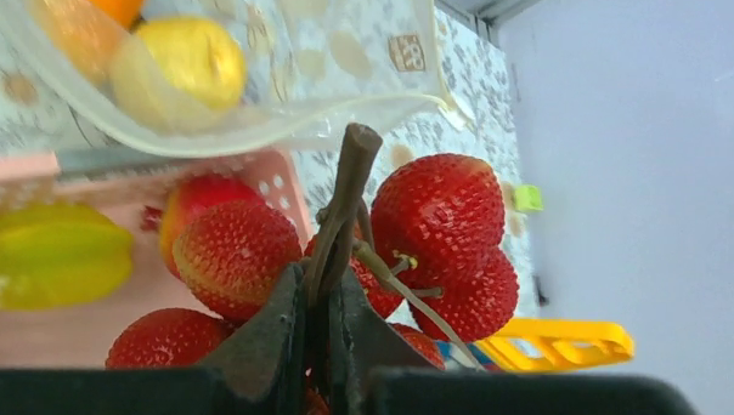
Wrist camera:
farther object (the point at column 459, row 43 | the point at column 498, row 34): the point at column 498, row 34
deeper of the point at column 495, row 186 and the point at column 717, row 347: the point at column 717, row 347
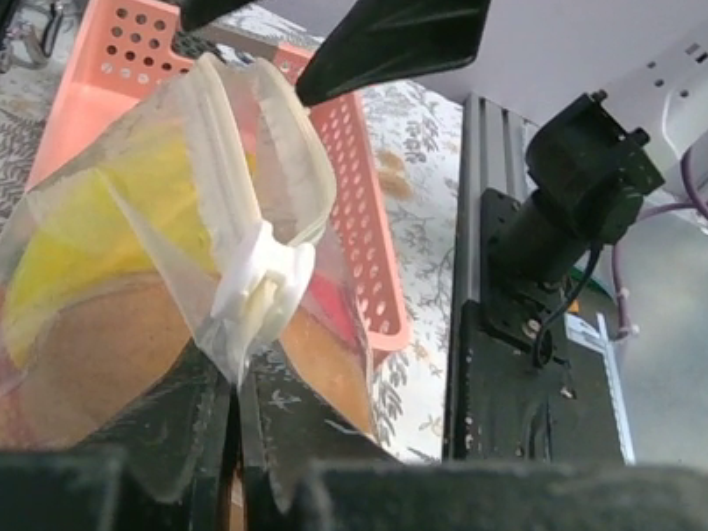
farther object (the point at column 486, row 232 | the point at column 67, row 470): the point at column 486, row 232
deeper of the point at column 405, row 218 and the point at column 391, row 70: the point at column 405, row 218
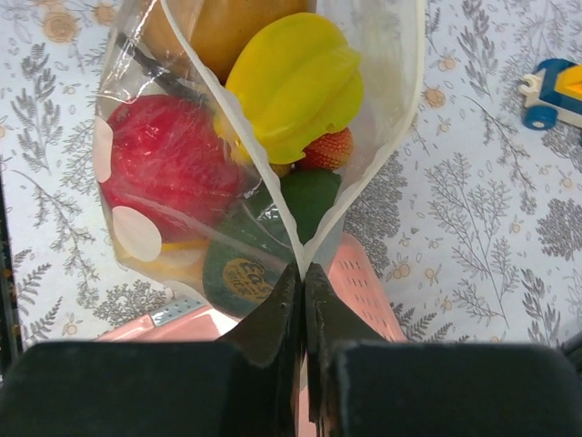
farther object (the point at column 63, row 178 | the point at column 270, row 201): the point at column 63, row 178
deeper of the point at column 174, row 37 and the point at column 570, row 198: the point at column 570, row 198
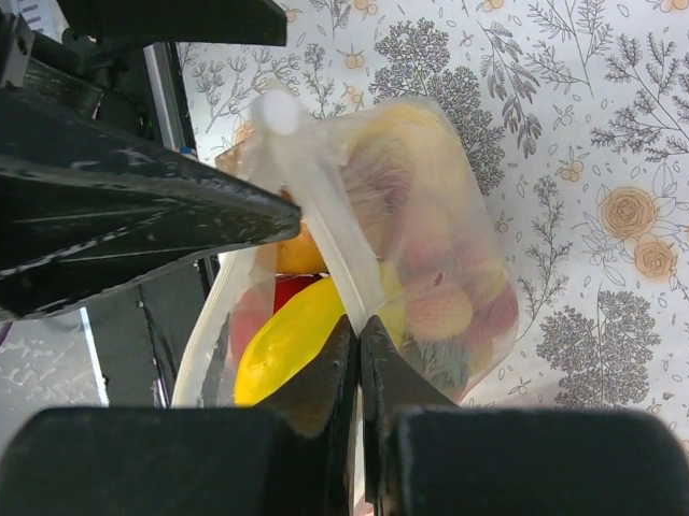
farther object (the point at column 222, row 58 | the point at column 688, row 82): the point at column 222, row 58
deeper of the point at column 645, row 487 and the point at column 54, row 227: the point at column 54, row 227
